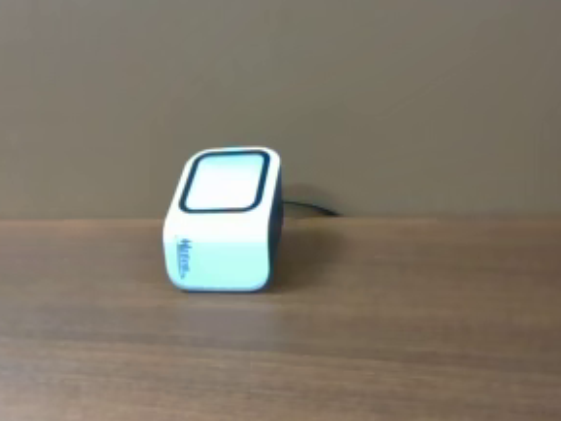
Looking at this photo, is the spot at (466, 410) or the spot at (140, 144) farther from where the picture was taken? Looks like the spot at (140, 144).
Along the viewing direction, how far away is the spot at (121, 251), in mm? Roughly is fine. Roughly 615 mm from the viewpoint.
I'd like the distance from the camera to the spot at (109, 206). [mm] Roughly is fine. Roughly 700 mm from the viewpoint.
